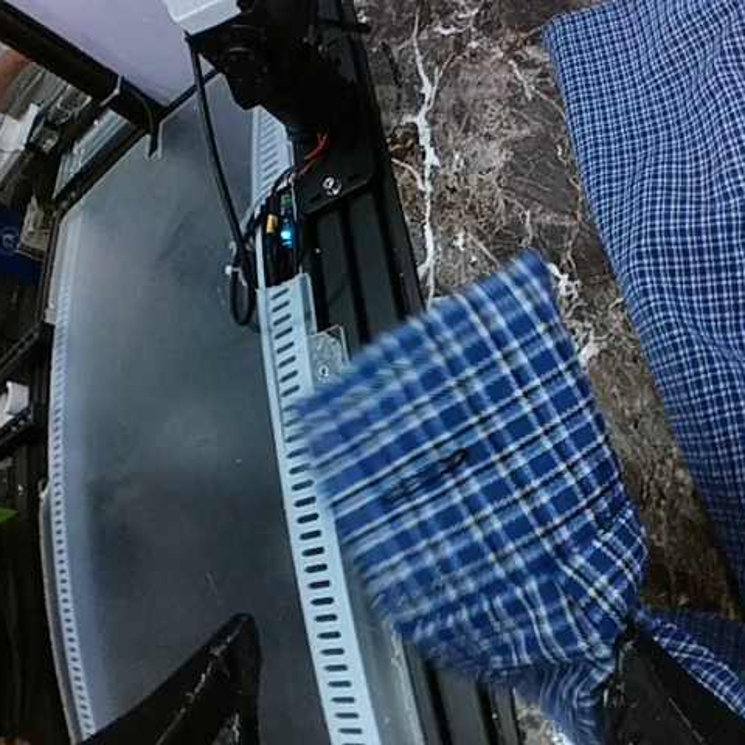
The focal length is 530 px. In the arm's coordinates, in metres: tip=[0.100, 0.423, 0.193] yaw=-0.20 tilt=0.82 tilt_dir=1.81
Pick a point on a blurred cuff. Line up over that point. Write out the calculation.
Blurred cuff: pixel (457, 483)
Where the gripper would land: (433, 641)
Offset right in the picture ≈ 0.007 m
Offset up in the picture ≈ 0.031 m
Picture right, in the arm's axes = (cos(yaw), sin(yaw)) = (cos(-0.20), sin(-0.20)) = (0.980, -0.199)
Picture up, in the arm's axes = (-sin(yaw), cos(yaw)) = (0.199, 0.980)
Move = offset right × picture right + offset up × picture up = 0.007 × (0.980, -0.199) + 0.031 × (0.199, 0.980) = (0.013, 0.029) m
Goal = tip + move = (0.100, 0.423) + (0.013, 0.029) = (0.113, 0.452) m
Distance to move = √(0.013² + 0.029²) = 0.032 m
Lined up already (within 0.02 m)? 0.032 ≥ 0.02, so no
